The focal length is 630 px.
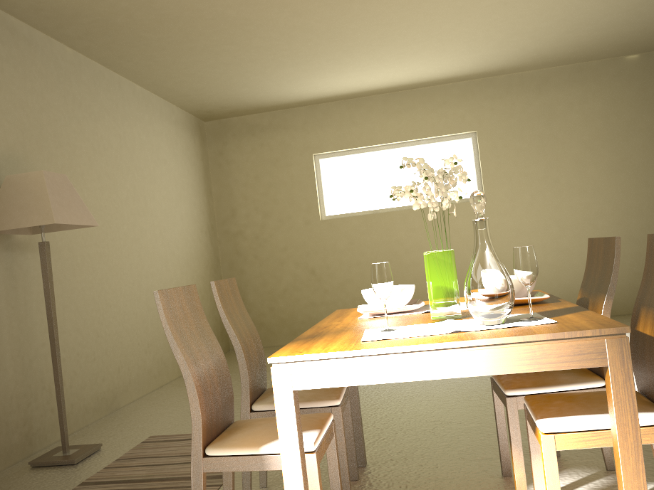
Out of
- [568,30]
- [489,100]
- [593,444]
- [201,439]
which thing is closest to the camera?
[593,444]

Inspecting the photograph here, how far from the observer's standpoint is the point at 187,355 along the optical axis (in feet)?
7.08

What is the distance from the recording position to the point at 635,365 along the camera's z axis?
222 cm

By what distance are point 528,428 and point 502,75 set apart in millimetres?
6092

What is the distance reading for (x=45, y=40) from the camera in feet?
15.7

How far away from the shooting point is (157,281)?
6.22 meters

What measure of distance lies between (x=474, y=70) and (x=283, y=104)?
2.31 m

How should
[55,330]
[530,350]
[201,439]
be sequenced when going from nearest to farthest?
[530,350]
[201,439]
[55,330]

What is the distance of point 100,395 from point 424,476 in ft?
9.91

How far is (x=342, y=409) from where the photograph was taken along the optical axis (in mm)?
2680

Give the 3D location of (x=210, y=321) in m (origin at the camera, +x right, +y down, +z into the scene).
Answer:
(-1.40, 0.92, 7.56)

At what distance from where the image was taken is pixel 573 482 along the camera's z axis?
2.68 meters

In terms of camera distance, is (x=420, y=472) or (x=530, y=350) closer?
(x=530, y=350)

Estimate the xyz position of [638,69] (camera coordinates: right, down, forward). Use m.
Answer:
(3.60, -2.03, 7.36)

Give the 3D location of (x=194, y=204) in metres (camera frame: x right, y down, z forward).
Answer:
(-1.57, -0.48, 7.50)

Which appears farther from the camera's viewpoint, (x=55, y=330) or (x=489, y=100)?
(x=489, y=100)

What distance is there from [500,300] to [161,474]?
2282 mm

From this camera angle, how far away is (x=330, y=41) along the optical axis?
225 inches

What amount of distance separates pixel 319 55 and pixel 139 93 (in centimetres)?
186

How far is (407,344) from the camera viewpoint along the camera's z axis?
1.81 metres

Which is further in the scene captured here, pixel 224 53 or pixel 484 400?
pixel 224 53

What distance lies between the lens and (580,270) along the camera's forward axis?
24.5 feet

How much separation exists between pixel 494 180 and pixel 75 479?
5757 millimetres
